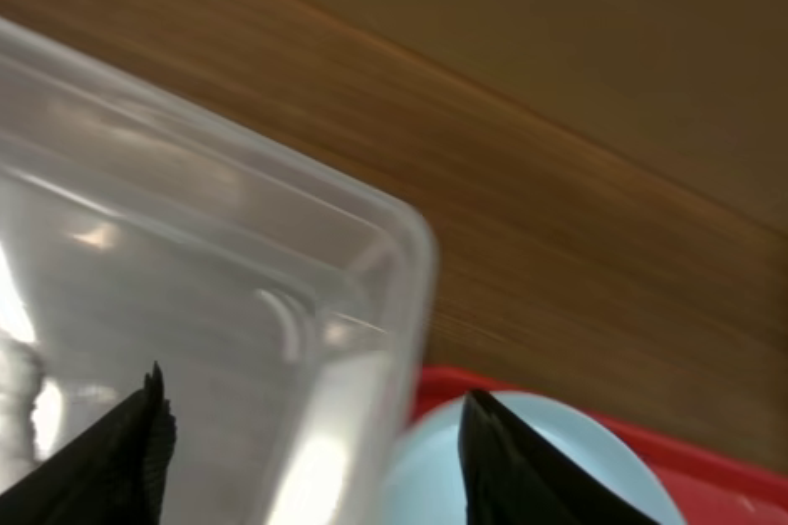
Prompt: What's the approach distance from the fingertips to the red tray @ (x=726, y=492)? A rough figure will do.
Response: 13 cm

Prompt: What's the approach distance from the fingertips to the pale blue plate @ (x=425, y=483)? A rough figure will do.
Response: 11 cm

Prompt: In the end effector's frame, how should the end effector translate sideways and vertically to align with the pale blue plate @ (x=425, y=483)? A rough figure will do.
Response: right by 5 cm; down by 15 cm

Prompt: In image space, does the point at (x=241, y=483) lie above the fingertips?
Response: no

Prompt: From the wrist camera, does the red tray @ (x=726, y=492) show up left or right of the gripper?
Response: right

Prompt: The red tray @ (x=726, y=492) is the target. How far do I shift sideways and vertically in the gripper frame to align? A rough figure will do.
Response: right by 23 cm; down by 19 cm

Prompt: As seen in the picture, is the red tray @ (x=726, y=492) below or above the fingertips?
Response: below

